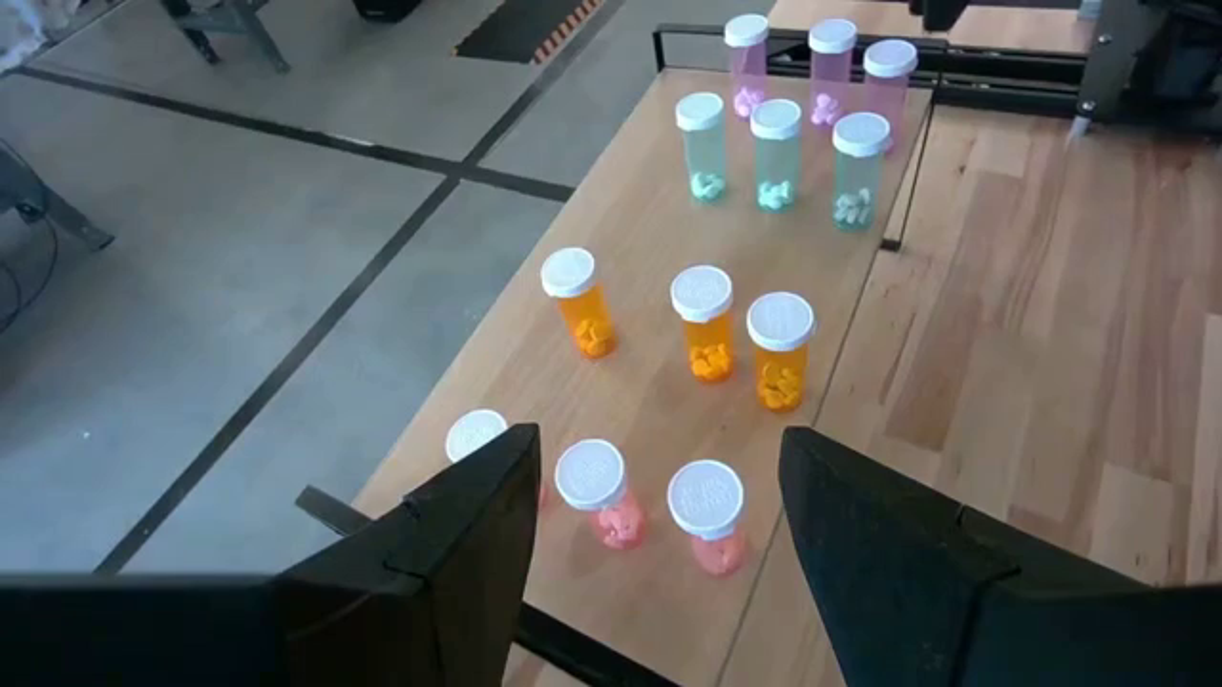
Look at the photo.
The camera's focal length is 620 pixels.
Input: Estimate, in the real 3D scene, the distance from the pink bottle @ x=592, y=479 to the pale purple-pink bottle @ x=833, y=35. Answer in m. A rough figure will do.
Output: About 0.31 m.
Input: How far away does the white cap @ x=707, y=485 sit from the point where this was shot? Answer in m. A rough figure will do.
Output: About 0.22 m.
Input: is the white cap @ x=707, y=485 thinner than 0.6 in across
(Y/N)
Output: N.
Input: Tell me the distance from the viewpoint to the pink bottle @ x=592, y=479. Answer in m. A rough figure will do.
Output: About 0.23 m.
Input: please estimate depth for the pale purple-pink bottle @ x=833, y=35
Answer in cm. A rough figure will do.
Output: About 37 cm.
